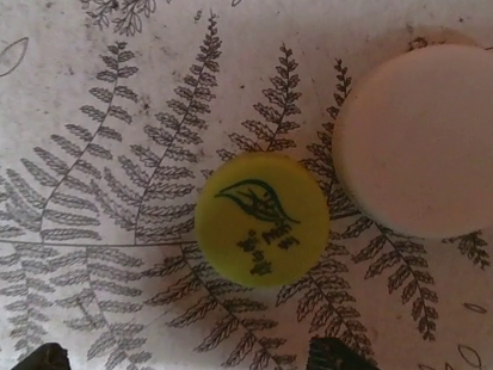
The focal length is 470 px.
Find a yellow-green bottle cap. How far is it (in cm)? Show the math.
Pixel: (263, 219)
Edge pixels: (195, 219), (328, 219)
Span in pixels = 328 - 195 = 133 px
Physical span ~ 2.9 cm
Depth = focal length * physical span / span in pixels = 470 * 2.9 / 133 = 10.2 cm
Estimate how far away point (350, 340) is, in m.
0.113
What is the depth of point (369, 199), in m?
0.097
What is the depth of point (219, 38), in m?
0.106
